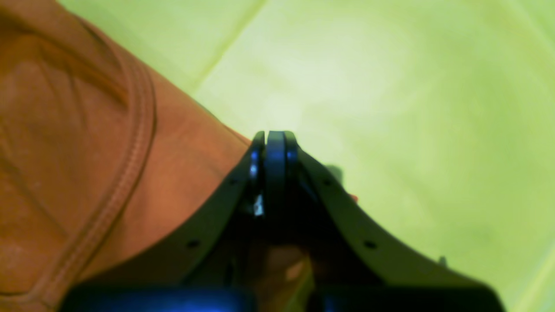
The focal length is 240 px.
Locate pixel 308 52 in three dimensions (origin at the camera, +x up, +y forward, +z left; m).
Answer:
(0.064, 0.147, -0.019)

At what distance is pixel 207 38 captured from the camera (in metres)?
0.14

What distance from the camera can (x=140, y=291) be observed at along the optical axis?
0.04 metres

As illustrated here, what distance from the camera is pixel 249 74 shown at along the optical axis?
0.15m

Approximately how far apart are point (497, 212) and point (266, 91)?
0.17m

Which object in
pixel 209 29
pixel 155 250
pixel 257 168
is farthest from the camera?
pixel 209 29

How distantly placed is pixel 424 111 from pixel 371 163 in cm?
4.7

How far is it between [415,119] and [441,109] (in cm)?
1.9

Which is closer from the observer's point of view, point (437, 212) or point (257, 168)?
point (257, 168)

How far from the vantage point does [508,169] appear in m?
0.15

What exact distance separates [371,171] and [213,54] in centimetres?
12.2

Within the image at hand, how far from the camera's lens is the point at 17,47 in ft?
0.39

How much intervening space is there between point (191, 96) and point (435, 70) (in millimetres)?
154

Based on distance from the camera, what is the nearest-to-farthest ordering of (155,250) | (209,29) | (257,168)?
(155,250), (257,168), (209,29)

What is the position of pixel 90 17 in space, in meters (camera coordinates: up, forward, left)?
(0.084, 0.141, 0.112)

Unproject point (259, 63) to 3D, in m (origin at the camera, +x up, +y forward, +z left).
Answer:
(0.057, 0.146, 0.012)

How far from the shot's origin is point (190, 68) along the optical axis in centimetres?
14.4

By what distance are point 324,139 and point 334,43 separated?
60 millimetres

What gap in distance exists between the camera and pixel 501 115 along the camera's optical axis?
0.500 ft

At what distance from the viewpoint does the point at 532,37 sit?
152mm

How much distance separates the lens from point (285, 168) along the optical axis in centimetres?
9.3

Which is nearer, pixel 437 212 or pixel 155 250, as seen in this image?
pixel 155 250

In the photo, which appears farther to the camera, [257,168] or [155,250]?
[257,168]
